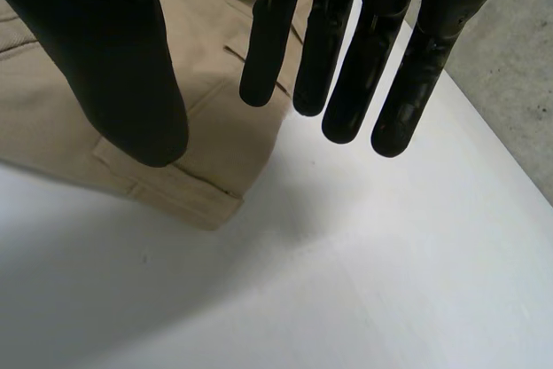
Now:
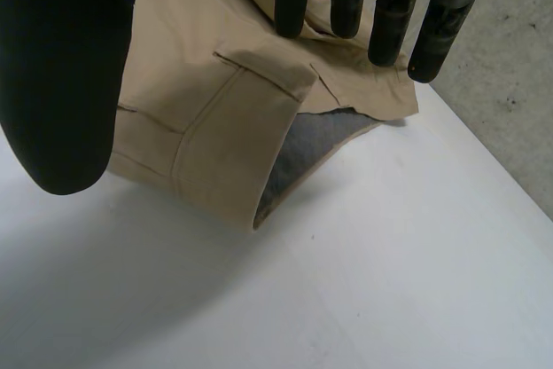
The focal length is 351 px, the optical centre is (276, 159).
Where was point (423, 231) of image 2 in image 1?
[426, 195]
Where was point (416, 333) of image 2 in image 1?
[403, 266]
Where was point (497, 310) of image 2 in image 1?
[494, 282]
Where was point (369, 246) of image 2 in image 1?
[368, 187]
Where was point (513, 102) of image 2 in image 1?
[544, 110]
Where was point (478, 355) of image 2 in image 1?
[464, 307]
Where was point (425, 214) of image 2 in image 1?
[432, 183]
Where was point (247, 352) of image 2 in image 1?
[238, 221]
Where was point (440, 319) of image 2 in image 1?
[431, 266]
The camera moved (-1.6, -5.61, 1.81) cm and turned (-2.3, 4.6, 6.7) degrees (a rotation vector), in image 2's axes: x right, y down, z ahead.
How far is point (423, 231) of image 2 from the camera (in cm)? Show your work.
Match in image 1: (426, 195)
Lens distortion: small
With the camera's turn undone = (426, 195) rotated by (2.3, -4.6, -6.7) degrees = (396, 164)
Shift in y = 164 - 231 = -67 px
Pixels from centre = 164 - 159 = 5 px
Depth = (focal length * move down - pixels from centre * move ahead) / shift = (351 * (-5.61) - 5 * 1.81) / (-67) = (-1969.11 - 9.05) / (-67) = -1978.16 / (-67) = 29.5 cm
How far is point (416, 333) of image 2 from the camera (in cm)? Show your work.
Match in image 1: (403, 266)
Lens distortion: small
With the camera's turn undone = (403, 266) rotated by (2.3, -4.6, -6.7) degrees = (381, 235)
Shift in y = 235 - 333 = -98 px
Pixels from centre = 235 - 159 = 76 px
Depth = (focal length * move down - pixels from centre * move ahead) / shift = (351 * (-5.61) - 76 * 1.81) / (-98) = (-1969.11 - 137.56) / (-98) = -2106.67 / (-98) = 21.5 cm
